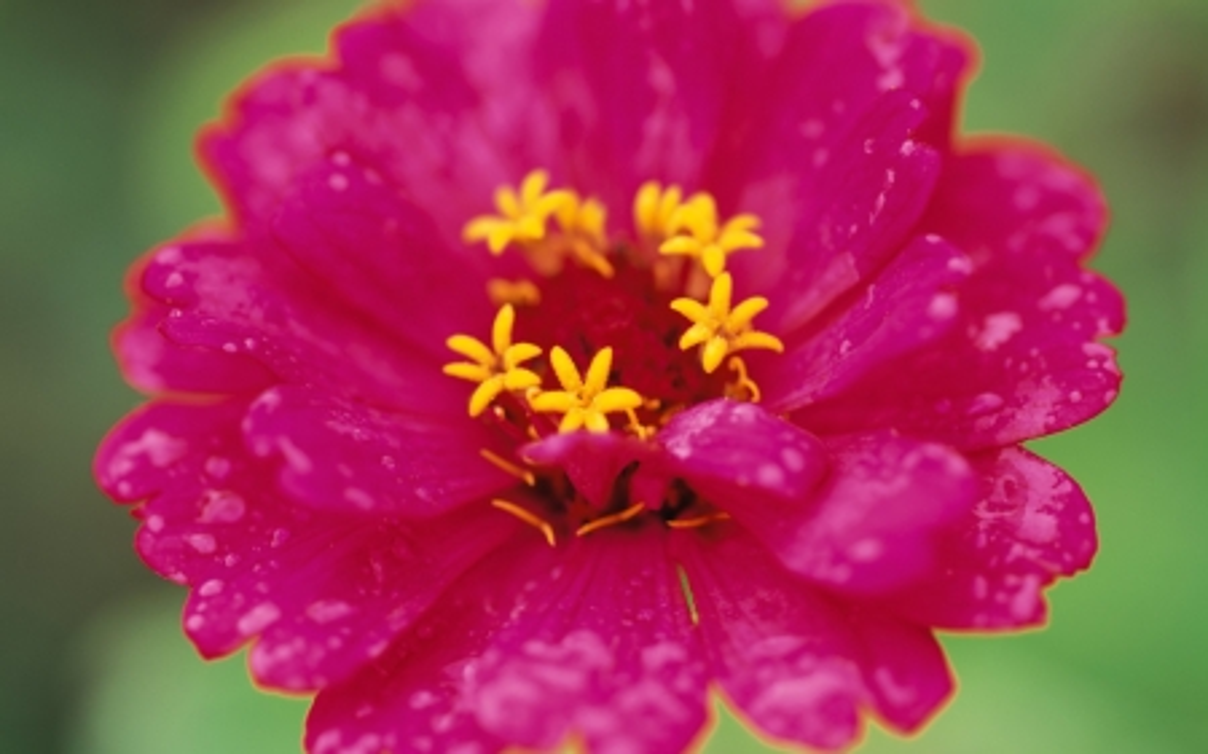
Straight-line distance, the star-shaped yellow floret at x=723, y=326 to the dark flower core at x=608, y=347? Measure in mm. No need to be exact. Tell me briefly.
Roughly 7 mm.
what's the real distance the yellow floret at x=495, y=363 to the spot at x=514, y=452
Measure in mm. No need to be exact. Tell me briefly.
Somewhere around 5 mm.
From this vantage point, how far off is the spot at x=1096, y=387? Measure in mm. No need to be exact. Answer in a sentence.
The spot at x=1096, y=387 sits about 116 mm away.
